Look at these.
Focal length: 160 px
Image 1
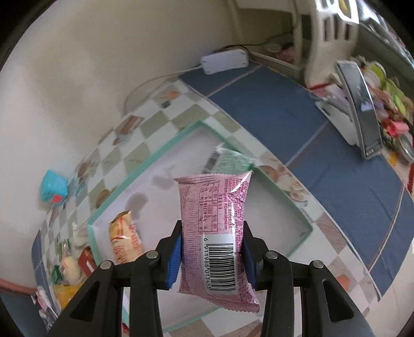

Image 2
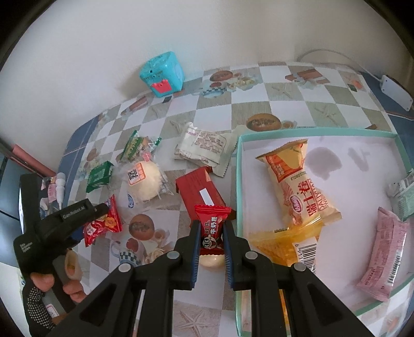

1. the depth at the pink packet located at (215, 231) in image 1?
approximately 92 millimetres
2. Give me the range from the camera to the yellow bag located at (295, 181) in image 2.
approximately 138 millimetres
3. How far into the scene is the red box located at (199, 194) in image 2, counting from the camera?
approximately 181 millimetres
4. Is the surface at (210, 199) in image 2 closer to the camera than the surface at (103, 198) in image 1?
yes
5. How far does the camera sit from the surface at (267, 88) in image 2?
approximately 249 millimetres
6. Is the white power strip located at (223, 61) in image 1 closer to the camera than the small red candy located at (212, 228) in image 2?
no
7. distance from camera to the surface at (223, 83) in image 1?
approximately 321 millimetres
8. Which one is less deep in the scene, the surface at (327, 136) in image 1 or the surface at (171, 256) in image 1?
the surface at (171, 256) in image 1
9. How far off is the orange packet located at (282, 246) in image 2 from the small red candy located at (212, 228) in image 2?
approximately 65 millimetres
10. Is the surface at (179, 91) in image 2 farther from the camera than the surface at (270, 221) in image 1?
yes
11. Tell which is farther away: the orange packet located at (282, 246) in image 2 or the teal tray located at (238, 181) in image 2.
the teal tray
